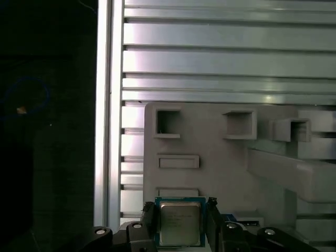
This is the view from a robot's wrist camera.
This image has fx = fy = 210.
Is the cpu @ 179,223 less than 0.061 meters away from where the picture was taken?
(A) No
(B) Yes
(A) No
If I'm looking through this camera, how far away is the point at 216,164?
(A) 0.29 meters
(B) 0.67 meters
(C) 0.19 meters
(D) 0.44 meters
(A) 0.29 meters
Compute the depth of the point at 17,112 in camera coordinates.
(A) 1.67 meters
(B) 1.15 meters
(B) 1.15 meters
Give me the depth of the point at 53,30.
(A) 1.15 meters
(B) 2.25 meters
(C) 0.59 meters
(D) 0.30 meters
(A) 1.15 meters
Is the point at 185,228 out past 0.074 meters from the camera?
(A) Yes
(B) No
(A) Yes
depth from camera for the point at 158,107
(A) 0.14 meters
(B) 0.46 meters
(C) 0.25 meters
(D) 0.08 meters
(C) 0.25 meters
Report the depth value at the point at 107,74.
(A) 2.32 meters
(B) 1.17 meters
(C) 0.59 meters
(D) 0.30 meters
(D) 0.30 meters
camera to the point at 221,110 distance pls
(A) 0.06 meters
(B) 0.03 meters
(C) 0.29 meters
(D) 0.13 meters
(C) 0.29 meters
